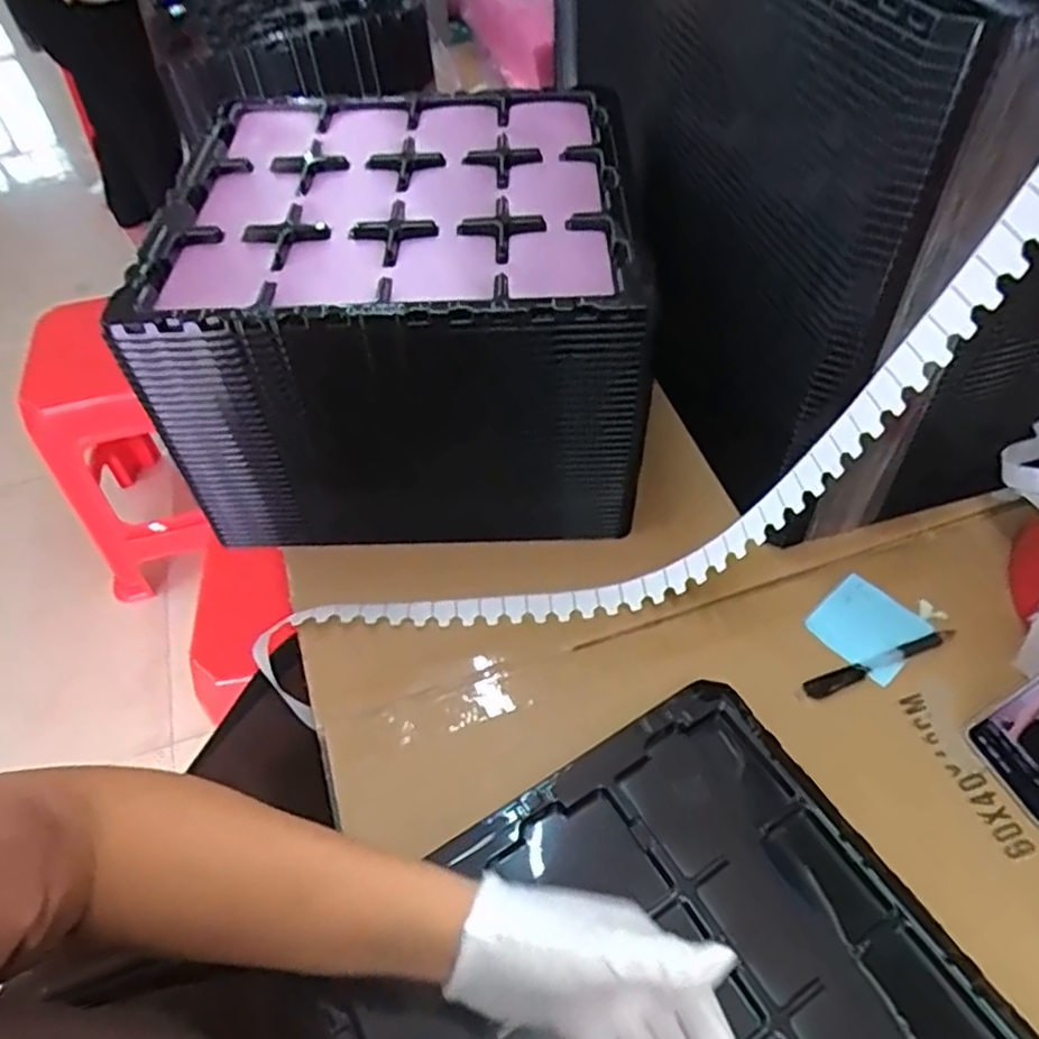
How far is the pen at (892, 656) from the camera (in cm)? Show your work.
Edges: (804, 694), (952, 634)
True size across the view ≈ 12.4 cm
Size in the image = √((952 - 804)² + (694 - 634)²) = 160 px
Focal length ≈ 750 px
Distance from the camera = focal length · true size / size in the image = 750 · 12.4 / 160 = 58.1 cm
